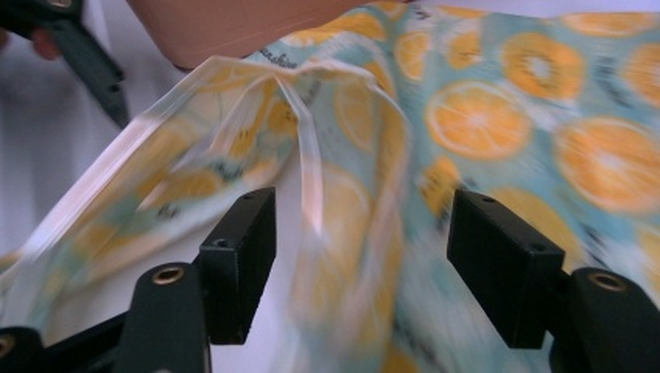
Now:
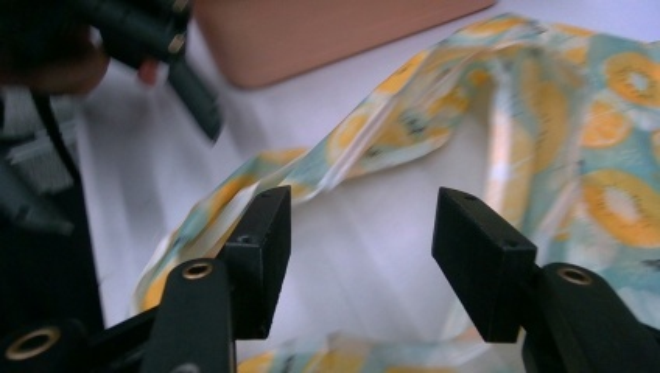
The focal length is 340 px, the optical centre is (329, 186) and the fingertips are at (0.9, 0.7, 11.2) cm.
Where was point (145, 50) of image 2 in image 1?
[29, 12]
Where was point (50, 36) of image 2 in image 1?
out of view
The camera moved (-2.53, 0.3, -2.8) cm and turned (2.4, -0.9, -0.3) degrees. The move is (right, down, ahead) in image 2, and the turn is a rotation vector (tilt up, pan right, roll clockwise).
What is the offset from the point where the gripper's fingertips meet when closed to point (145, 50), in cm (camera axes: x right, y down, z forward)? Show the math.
Match in image 1: (29, 12)
Lens distortion: small
Corrected for the turn = (29, 12) rotated by (-2.4, 0.9, 0.3) degrees = (45, 30)
Disparity in x = 45 - 145 = -100 px
Pixels from centre = 45 - 329 = -284 px
Depth = (focal length * move right - pixels from centre * move ahead) / disparity = (340 * (-2.53) - (-284) * (-2.8)) / (-100) = (-860.2 - 795.2) / (-100) = -1655.4 / (-100) = 16.6 cm
Right of the camera = (x - centre x) * depth / focal length = (145 - 329) * 16.6 / 340 = -9.0 cm
Down from the camera = (y - centre y) * depth / focal length = (50 - 186) * 16.6 / 340 = -6.6 cm
Offset = (right, down, depth) - fingertips = (-9.0, -6.6, 16.6) - (0.9, 0.7, 11.2) = (-9.9, -7.3, 5.4) cm
Between the fingers? no
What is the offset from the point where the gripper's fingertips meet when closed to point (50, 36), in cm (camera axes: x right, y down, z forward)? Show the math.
Match in image 1: out of view, so can't triangulate
Depth by eye ≈ 15.9 cm
Right of the camera ≈ -13.2 cm
Down from the camera ≈ -7.1 cm
Offset = (right, down, depth) - fingertips = (-13.2, -7.1, 15.9) - (0.9, 0.7, 11.2) = (-14.1, -7.8, 4.7) cm
Between the fingers? no
